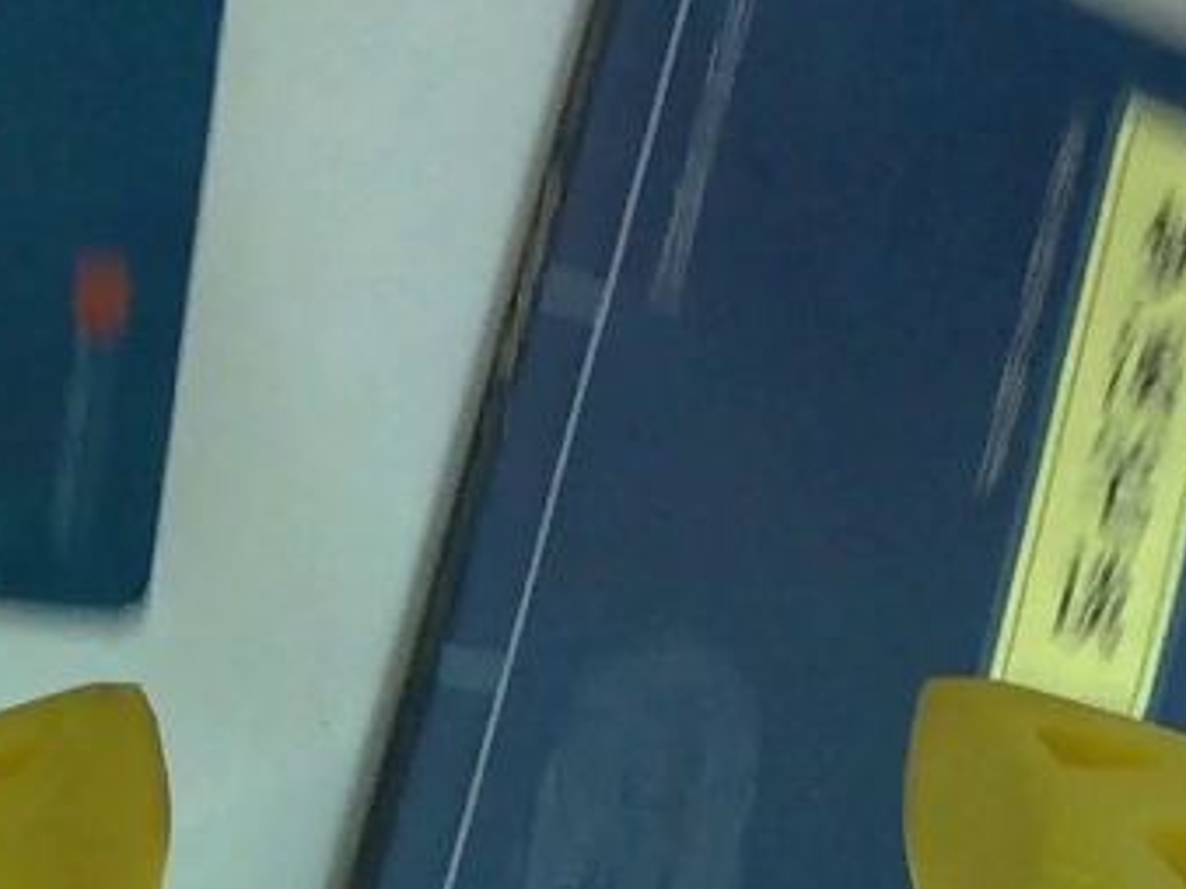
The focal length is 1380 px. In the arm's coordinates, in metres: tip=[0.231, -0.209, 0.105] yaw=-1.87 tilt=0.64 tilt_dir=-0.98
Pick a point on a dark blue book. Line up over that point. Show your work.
Dark blue book: at (886, 386)
Spot straight below the gripper: (246, 548)
Gap right in the image ≈ 0.090 m
Gap up in the image ≈ 0.016 m
Image right, in the arm's axes = (cos(yaw), sin(yaw)) = (cos(-1.87), sin(-1.87)) = (-0.295, -0.956)
Image up, in the arm's axes = (-sin(yaw), cos(yaw)) = (0.956, -0.295)
Move = gap right × image right + gap up × image up = 0.090 × (-0.295, -0.956) + 0.016 × (0.956, -0.295) = (-0.011, -0.091) m
New position = tip + move = (0.231, -0.209) + (-0.011, -0.091) = (0.220, -0.300) m
Distance to move = √((-0.011)² + (-0.091)²) = 0.092 m
Lined up to begin with (within 0.02 m)? 0.092 ≥ 0.02, so no
